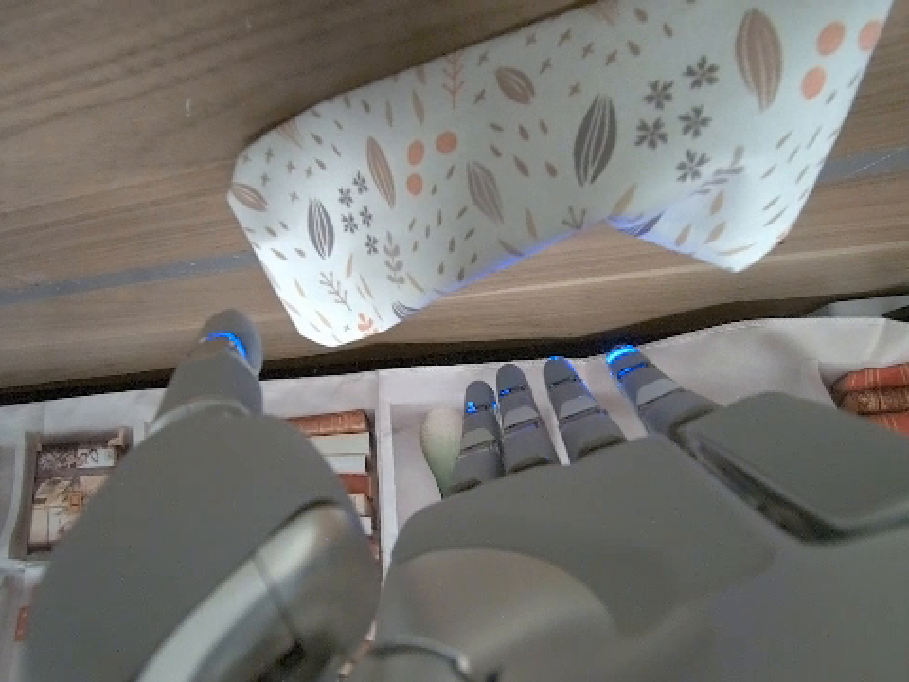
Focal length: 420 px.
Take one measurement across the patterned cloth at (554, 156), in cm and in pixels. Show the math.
Physical size ≈ 18.9 cm
Edge pixels: (236, 216), (851, 102)
Apparent size = √((851 − 236)² + (216 − 102)²) = 625 px
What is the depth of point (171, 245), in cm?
23.6
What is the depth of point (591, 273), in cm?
29.5
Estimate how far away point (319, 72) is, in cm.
13.7
